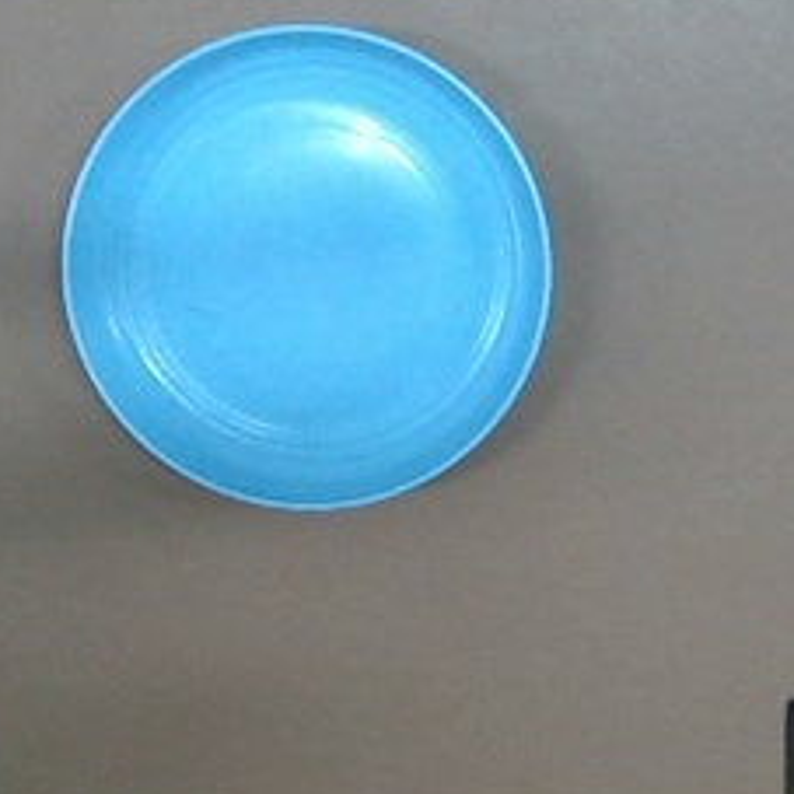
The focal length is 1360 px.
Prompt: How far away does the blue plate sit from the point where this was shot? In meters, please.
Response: Roughly 0.561 meters.

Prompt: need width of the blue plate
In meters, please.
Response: Around 0.198 meters, I'd say.

